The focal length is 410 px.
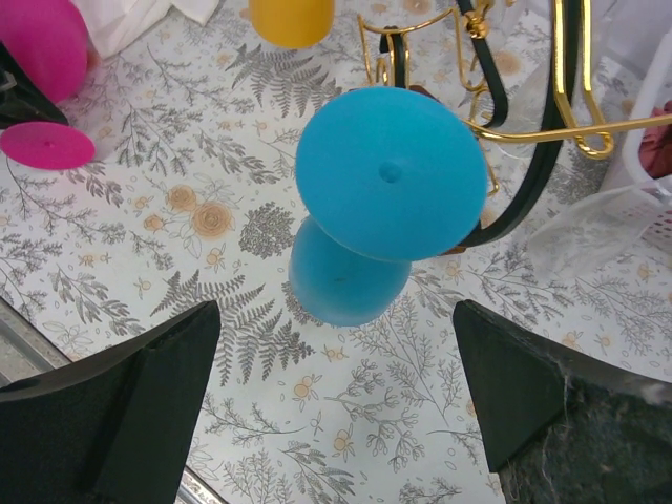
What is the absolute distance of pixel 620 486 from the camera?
6.6 cm

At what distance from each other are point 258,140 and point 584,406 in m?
0.440

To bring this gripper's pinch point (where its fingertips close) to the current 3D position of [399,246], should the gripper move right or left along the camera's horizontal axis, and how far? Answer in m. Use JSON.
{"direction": "right", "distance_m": 0.022}

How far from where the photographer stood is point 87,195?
0.419 meters

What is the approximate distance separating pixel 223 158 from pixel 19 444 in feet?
1.382

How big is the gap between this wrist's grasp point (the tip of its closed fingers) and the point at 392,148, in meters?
0.066

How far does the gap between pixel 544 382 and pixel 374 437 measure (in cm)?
31.5

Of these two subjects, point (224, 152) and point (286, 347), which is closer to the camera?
point (286, 347)

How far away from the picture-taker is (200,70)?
48.4 cm

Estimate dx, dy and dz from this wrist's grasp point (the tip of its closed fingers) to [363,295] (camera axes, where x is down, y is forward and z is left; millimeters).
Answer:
(4, 92, -15)

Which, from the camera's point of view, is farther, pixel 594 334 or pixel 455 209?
pixel 594 334

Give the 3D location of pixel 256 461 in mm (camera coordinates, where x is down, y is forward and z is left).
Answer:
(177, 353, 72)

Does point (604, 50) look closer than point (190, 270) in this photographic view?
No

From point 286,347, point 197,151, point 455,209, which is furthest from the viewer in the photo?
point 197,151

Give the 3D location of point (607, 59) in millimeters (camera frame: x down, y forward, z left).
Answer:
(-271, 558, -368)

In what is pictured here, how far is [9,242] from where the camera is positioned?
0.396 m

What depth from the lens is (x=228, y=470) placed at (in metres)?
0.349

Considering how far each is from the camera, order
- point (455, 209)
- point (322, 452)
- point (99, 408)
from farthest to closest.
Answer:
1. point (322, 452)
2. point (455, 209)
3. point (99, 408)

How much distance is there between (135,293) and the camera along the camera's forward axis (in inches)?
15.38

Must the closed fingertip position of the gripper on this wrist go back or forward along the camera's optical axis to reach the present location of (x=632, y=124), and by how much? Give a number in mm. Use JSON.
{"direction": "forward", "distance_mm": 37}

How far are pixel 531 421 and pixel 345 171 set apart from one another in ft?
0.337

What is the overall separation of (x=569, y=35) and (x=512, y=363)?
0.555 ft

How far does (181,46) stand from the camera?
49.3 cm

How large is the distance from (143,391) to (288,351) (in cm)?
30.0

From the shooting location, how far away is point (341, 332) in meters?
0.397

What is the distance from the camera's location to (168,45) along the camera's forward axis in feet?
1.614

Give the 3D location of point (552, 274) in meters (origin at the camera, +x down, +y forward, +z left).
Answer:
(0.019, 0.439, -0.229)
